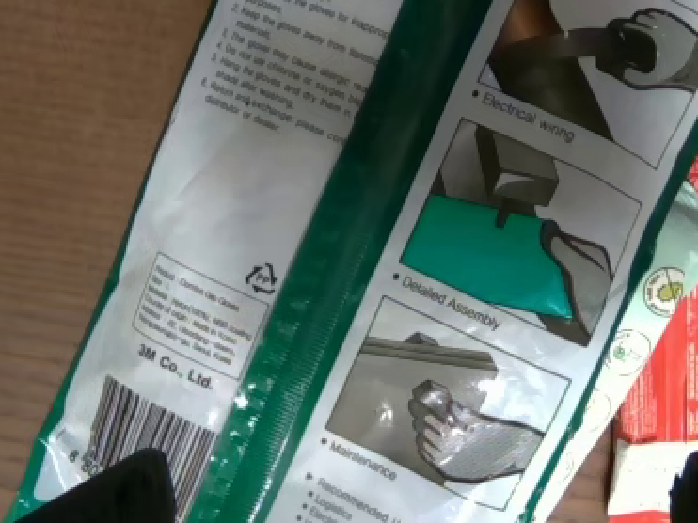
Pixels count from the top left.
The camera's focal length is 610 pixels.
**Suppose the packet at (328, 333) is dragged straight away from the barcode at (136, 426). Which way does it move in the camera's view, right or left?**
right

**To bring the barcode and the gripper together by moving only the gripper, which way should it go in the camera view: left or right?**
left

